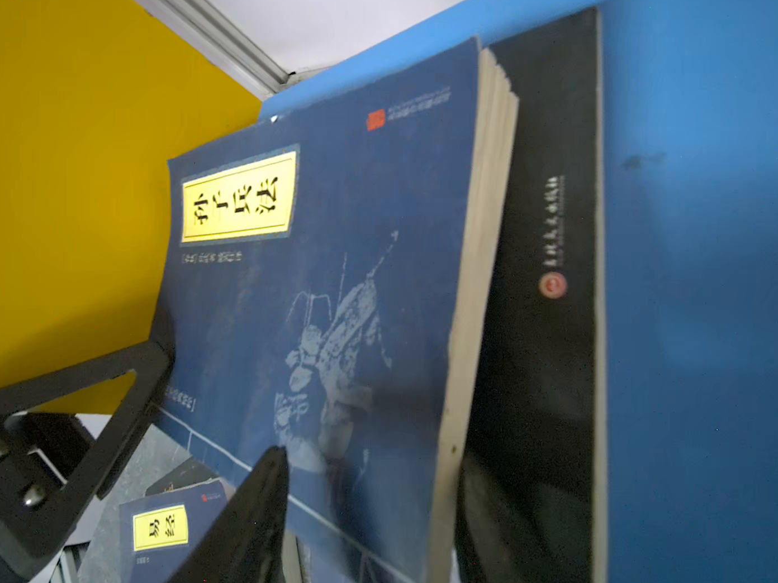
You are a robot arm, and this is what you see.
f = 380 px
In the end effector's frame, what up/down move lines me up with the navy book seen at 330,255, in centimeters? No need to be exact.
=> Shift 4 centimeters up.
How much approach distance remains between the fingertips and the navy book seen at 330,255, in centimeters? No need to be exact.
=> Roughly 4 centimeters.
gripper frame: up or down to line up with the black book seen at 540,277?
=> The gripper should go up.
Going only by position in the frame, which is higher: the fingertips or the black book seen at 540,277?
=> The black book seen at 540,277 is higher in the frame.
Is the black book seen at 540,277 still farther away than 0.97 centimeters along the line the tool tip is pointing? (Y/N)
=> Y.
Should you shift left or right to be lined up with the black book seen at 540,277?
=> I'd say right.
